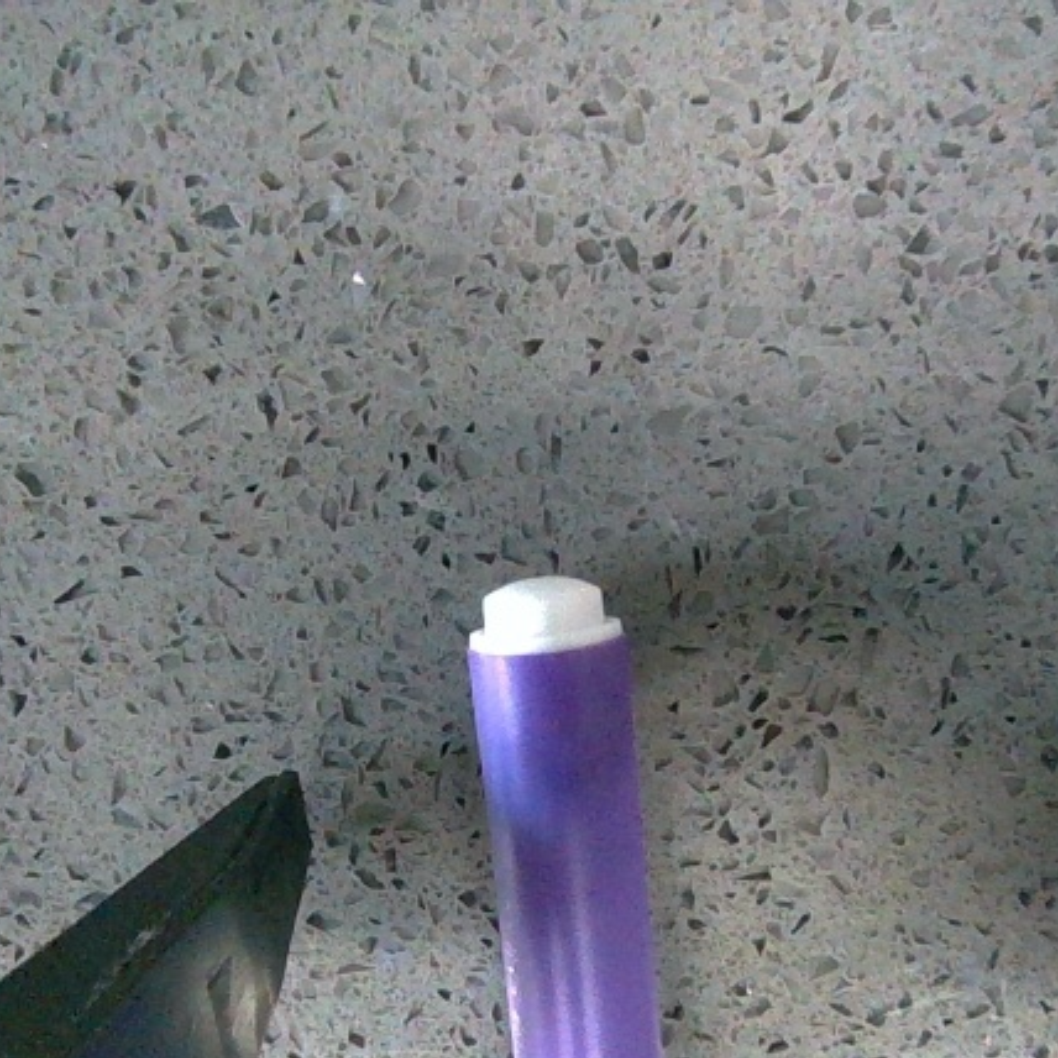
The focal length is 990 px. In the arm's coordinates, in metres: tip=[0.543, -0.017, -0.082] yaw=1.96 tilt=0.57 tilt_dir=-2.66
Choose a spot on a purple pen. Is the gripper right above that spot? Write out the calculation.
Purple pen: at (547, 656)
Where the gripper would land: (686, 811)
Error right in the picture ≈ -0.014 m
Error up in the picture ≈ 0.016 m
Picture right, in the arm's axes = (cos(yaw), sin(yaw)) = (cos(1.96), sin(1.96)) = (-0.379, 0.925)
Picture up, in the arm's axes = (-sin(yaw), cos(yaw)) = (-0.925, -0.379)
Move = error right · picture right + error up · picture up = -0.014 · (-0.379, 0.925) + 0.016 · (-0.925, -0.379) = (-0.009, -0.019) m
New position = tip + move = (0.543, -0.017) + (-0.009, -0.019) = (0.534, -0.036) m
Distance to move = √((-0.009)² + (-0.019)²) = 0.021 m
Lined up (within 0.02 m)? 0.021 ≥ 0.02, so no
